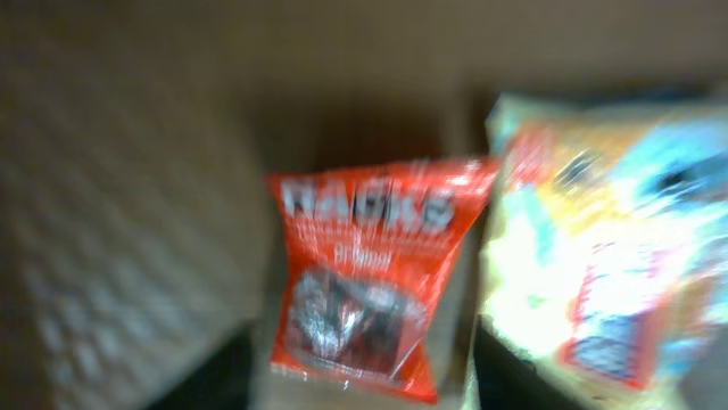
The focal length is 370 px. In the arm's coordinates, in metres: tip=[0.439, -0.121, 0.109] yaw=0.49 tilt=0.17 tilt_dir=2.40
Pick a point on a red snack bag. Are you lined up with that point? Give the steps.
Red snack bag: pixel (378, 220)
Where the gripper would land: (373, 228)
Gap right in the picture ~ 0.002 m
Gap up in the picture ~ 0.004 m
Picture right, in the arm's axes = (cos(yaw), sin(yaw)) = (cos(0.49), sin(0.49)) = (0.882, 0.471)
Picture up, in the arm's axes = (-sin(yaw), cos(yaw)) = (-0.471, 0.882)
Move = gap right * picture right + gap up * picture up = 0.002 * (0.882, 0.471) + 0.004 * (-0.471, 0.882) = (0.000, 0.004) m
Target = tip + move = (0.439, -0.121) + (0.000, 0.004) = (0.439, -0.117) m
Length of the move = sqrt(0.000**2 + 0.004**2) = 0.004 m
Lined up (within 0.02 m)? 0.004 < 0.02, so yes
